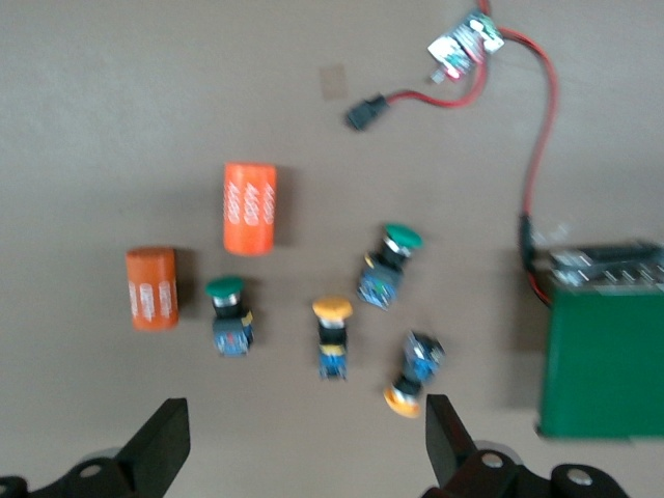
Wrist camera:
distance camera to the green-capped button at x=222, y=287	40.6 centimetres
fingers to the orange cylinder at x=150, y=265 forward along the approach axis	22.8 centimetres
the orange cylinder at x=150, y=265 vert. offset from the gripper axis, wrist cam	Up: 3.1 centimetres
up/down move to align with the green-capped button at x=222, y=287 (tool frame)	Up: 0.6 centimetres
